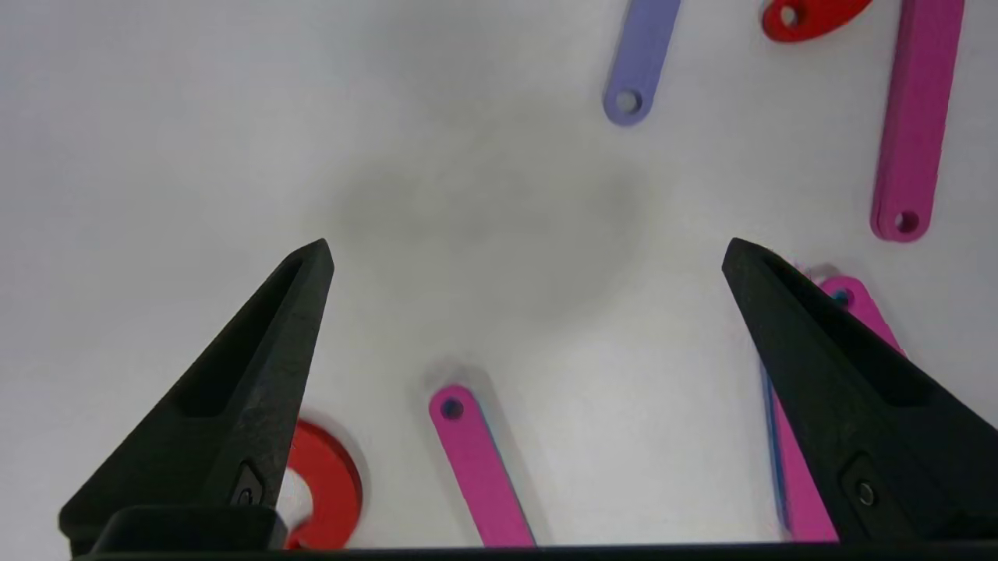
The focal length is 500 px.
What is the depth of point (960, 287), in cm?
20.5
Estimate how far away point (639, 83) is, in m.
0.198
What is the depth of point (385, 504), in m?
0.227
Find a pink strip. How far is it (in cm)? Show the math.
Pixel: (462, 431)
Opposite edges: (457, 480), (501, 462)
Apparent size = √((501 − 457)² + (480 − 462)²) = 48 px
Real size ≈ 2.1 cm
Depth = focal length × real size ÷ apparent size = 500 × 2.1 ÷ 48 = 21.9 cm
